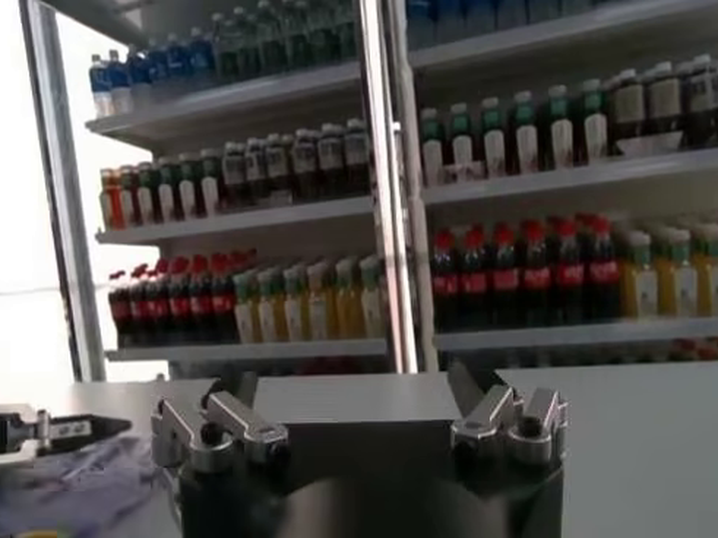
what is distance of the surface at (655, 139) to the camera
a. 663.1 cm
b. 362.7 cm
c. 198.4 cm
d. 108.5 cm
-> d
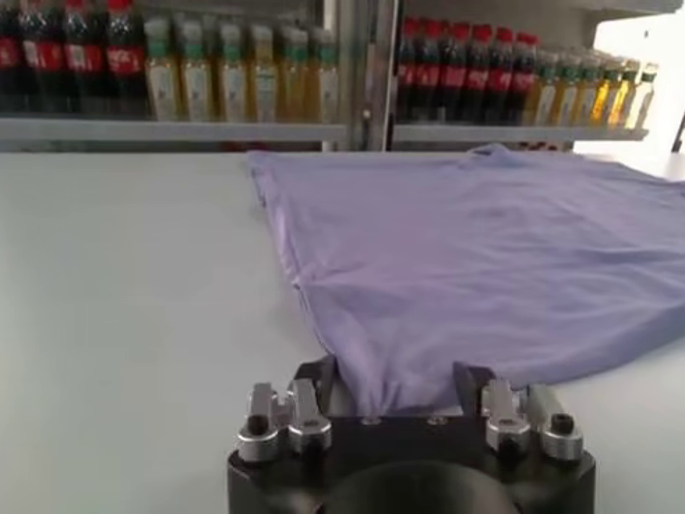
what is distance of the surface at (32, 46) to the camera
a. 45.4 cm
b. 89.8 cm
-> b
